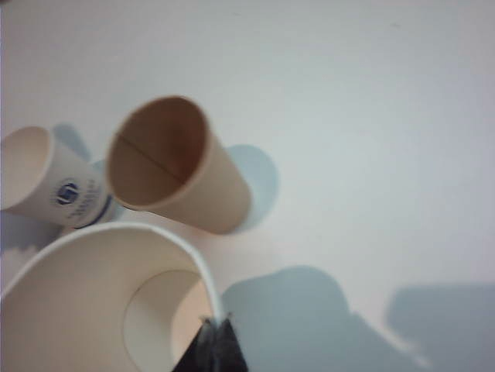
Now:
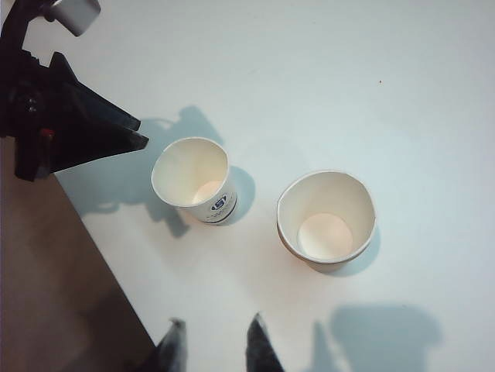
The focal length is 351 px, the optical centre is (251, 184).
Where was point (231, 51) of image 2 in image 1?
[91, 52]
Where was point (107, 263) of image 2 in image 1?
out of view
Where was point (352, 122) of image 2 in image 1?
[220, 69]
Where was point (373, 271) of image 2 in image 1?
[275, 217]
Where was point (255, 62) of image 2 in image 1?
[115, 52]
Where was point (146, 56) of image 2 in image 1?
[13, 92]
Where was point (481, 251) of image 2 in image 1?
[390, 146]
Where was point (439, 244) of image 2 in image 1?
[341, 158]
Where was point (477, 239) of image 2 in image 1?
[382, 135]
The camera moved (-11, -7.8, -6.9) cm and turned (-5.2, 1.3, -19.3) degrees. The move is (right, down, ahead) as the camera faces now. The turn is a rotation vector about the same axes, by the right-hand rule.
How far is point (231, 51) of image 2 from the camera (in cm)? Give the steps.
Match in image 1: (91, 52)
Lens distortion: small
Corrected for the turn = (91, 52) rotated by (5.2, -1.3, 19.3) degrees = (135, -37)
Parallax in x = 135 − 231 = -96 px
Pixels from centre = 135 − 251 = -116 px
Depth = (focal length × move right − pixels from centre × move ahead) / parallax = (351 × (-11) − (-116) × (-6.9)) / (-96) = (-3861 − 800.4) / (-96) = -4661.4 / (-96) = 48.6 cm
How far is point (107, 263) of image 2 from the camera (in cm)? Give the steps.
Match in image 1: out of view, so can't triangulate
Depth ≈ 39.8 cm
